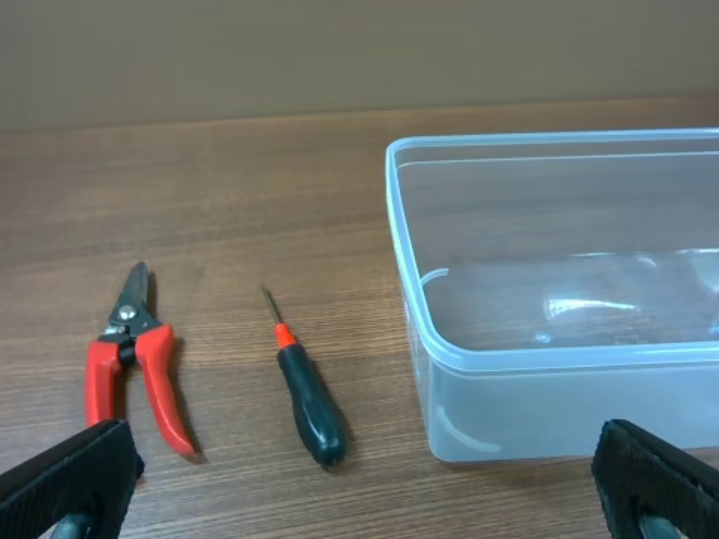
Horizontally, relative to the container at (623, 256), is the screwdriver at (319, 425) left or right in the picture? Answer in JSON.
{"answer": "left"}
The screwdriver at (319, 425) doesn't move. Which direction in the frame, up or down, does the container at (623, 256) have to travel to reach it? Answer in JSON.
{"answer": "down"}
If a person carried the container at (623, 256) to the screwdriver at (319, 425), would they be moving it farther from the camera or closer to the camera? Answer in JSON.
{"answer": "closer"}
